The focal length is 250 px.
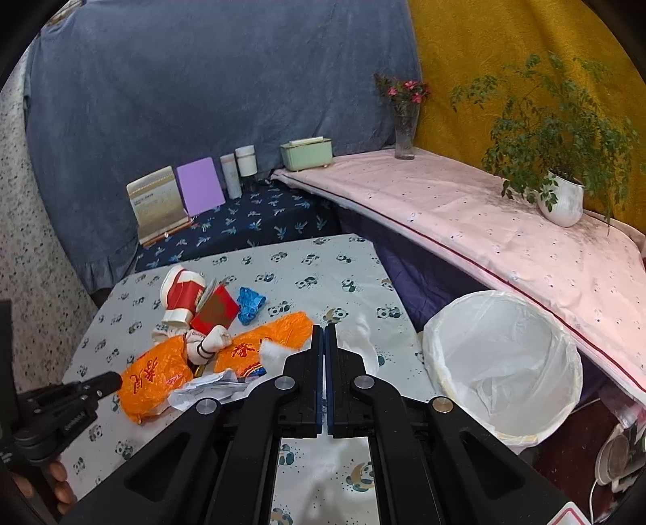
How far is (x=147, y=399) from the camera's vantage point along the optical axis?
0.737 feet

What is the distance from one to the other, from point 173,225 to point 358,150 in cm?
93.0

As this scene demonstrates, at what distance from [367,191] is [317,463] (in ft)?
2.01

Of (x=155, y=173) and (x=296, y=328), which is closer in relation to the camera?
(x=296, y=328)

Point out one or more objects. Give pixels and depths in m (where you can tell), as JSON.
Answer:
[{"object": "vase", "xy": [404, 129], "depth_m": 0.982}, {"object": "pink-covered ledge", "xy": [464, 218], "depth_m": 0.509}, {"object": "potted plant", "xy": [561, 198]}, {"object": "green box", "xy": [307, 154], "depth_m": 0.900}, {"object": "white-lined bin", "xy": [505, 364], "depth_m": 0.360}, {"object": "tissue", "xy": [363, 343]}]

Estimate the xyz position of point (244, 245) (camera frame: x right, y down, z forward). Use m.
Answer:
(-0.249, -0.081, 0.748)

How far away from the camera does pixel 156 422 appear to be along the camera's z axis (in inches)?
9.00

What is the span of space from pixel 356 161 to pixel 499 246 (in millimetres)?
772

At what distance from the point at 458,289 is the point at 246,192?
90.2 centimetres

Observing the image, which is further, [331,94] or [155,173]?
[331,94]

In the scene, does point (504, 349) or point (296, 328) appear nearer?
point (296, 328)

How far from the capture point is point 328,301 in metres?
0.39

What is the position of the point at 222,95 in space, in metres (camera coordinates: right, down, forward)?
(-0.406, -0.697, 0.754)

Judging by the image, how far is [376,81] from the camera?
3.040 ft

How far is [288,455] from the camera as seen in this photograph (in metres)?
0.21

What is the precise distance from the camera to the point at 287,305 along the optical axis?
391mm

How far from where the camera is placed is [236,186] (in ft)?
3.20

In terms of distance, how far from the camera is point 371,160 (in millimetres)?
1014
